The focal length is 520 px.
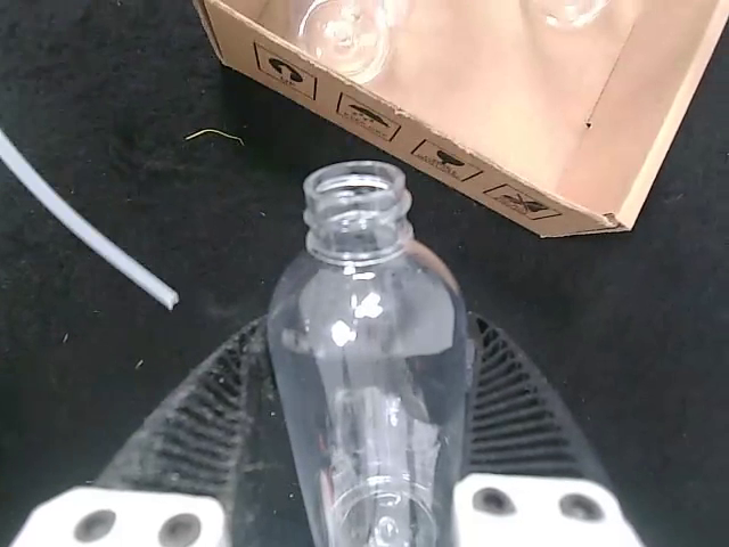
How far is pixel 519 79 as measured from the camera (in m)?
0.22

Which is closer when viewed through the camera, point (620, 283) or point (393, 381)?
point (393, 381)

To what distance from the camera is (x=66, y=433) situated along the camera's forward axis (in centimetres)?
20.2

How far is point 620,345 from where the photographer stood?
22.4 cm

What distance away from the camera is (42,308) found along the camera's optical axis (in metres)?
0.20

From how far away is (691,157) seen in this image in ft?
0.76

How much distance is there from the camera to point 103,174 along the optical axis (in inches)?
8.07

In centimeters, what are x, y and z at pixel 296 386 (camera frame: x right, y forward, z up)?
(-1.4, 11.4, -2.6)

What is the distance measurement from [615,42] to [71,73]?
0.747 ft

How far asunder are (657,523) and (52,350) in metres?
0.26

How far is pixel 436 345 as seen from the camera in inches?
4.39

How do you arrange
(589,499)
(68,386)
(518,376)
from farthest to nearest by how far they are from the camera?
(68,386), (518,376), (589,499)

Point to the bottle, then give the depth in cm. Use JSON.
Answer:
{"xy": [370, 331], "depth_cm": 10.7}

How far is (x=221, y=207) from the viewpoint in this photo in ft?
0.69

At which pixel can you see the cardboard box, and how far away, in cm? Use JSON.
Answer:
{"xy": [393, 128], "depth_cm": 18.1}

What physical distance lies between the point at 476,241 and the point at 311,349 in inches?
5.03

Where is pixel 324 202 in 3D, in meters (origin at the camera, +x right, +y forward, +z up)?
(-0.007, 0.106, 0.013)

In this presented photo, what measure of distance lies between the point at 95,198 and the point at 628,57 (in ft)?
0.74

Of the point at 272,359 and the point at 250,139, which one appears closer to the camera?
the point at 272,359
